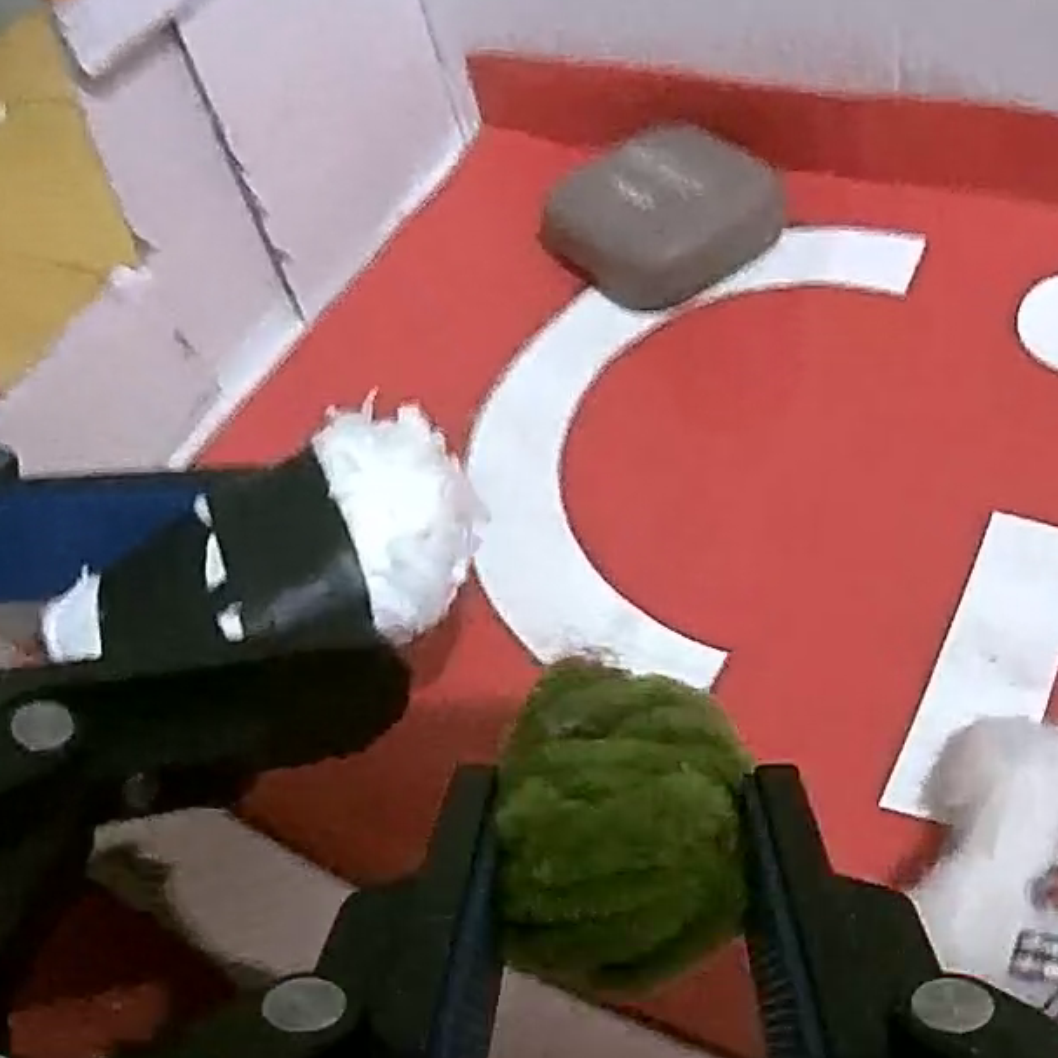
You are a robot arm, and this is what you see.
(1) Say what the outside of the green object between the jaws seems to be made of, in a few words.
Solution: Soft, fuzzy yarn or plush fabric
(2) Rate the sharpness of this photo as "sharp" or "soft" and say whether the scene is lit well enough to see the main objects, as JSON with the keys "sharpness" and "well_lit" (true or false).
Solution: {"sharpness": "soft", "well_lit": true}
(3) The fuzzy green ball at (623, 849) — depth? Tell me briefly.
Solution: 4.0 inches.
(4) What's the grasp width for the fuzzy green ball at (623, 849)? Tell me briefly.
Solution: About 1.0 inches, judging by the image.
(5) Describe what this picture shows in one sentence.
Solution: A black gripper holds a fuzzy green ball above a red surface with white lettering, with a smooth grey-brown object near the back and another black gripper holding something white and crumpled at the left.
